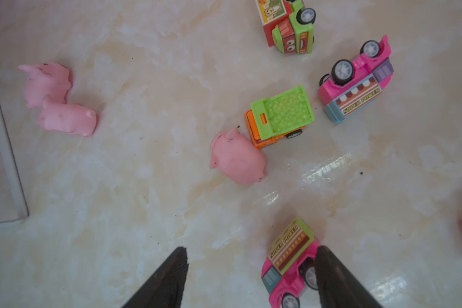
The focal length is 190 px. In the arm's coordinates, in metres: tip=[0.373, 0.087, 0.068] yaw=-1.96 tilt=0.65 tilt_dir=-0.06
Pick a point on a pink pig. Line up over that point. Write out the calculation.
Pink pig: pixel (237, 157)
Where the gripper would land: (265, 227)
Gap right in the image: about -0.015 m
Gap up in the image: about 0.049 m
Image right, in the arm's axes = (cos(yaw), sin(yaw)) = (cos(-1.96), sin(-1.96)) = (-0.379, -0.925)
Image up, in the arm's axes = (-sin(yaw), cos(yaw)) = (0.925, -0.379)
Move = gap right * image right + gap up * image up = -0.015 * (-0.379, -0.925) + 0.049 * (0.925, -0.379) = (0.051, -0.005) m
Goal = tip + move = (0.373, 0.087) + (0.051, -0.005) = (0.424, 0.082) m
Length of the move = sqrt(0.051^2 + (-0.005)^2) = 0.051 m
Lined up before moving (within 0.02 m)? 0.051 >= 0.02, so no
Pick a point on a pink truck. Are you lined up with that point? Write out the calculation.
Pink truck: pixel (358, 79)
Where the gripper would land: (265, 227)
Gap right in the image: about 0.066 m
Gap up in the image: about 0.095 m
Image right, in the arm's axes = (cos(yaw), sin(yaw)) = (cos(-1.96), sin(-1.96)) = (-0.379, -0.925)
Image up, in the arm's axes = (-sin(yaw), cos(yaw)) = (0.925, -0.379)
Move = gap right * image right + gap up * image up = 0.066 * (-0.379, -0.925) + 0.095 * (0.925, -0.379) = (0.063, -0.097) m
Goal = tip + move = (0.373, 0.087) + (0.063, -0.097) = (0.436, -0.010) m
Length of the move = sqrt(0.063^2 + (-0.097)^2) = 0.116 m
Lined up (within 0.02 m)? 0.116 >= 0.02, so no
